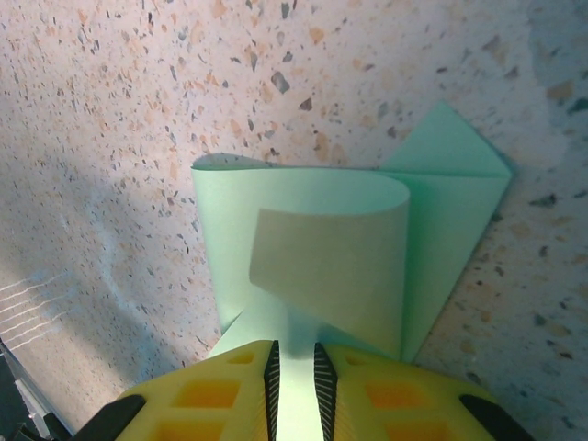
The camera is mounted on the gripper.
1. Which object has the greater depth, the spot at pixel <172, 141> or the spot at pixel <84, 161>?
The spot at pixel <84, 161>.
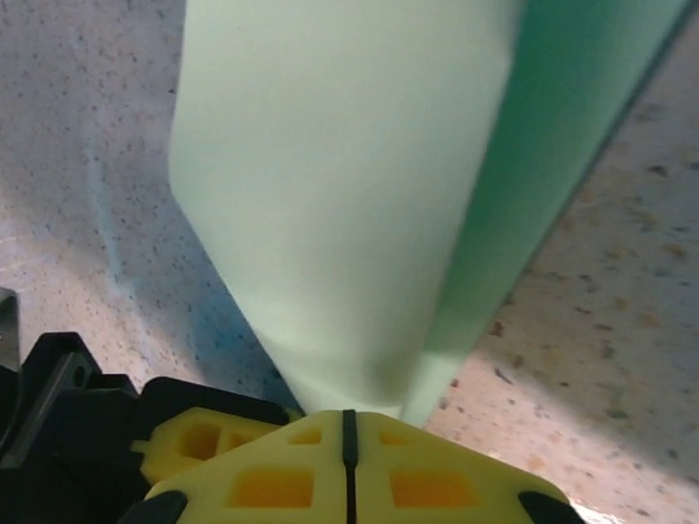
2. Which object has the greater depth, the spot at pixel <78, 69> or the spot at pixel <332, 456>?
The spot at pixel <78, 69>.
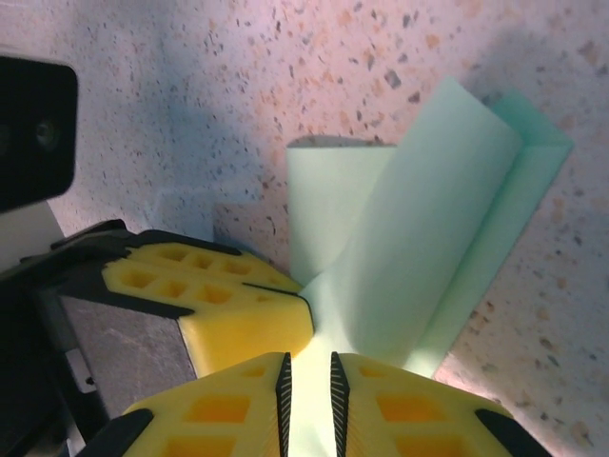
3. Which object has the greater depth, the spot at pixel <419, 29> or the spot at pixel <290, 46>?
The spot at pixel <290, 46>.
